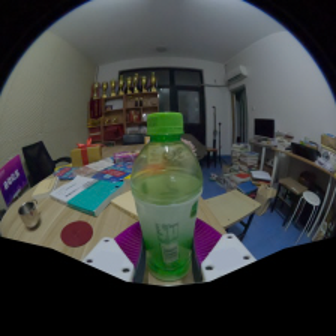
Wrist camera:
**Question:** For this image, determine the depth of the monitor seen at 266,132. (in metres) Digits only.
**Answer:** 1.771

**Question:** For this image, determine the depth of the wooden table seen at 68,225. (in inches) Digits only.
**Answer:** 8.8

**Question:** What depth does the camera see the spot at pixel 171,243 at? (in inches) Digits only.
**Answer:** 3.6

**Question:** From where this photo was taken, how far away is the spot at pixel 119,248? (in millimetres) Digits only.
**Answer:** 82

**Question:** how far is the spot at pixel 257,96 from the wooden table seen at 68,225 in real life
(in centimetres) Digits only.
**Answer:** 306.8

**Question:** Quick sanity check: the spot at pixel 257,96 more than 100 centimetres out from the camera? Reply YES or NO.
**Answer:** YES

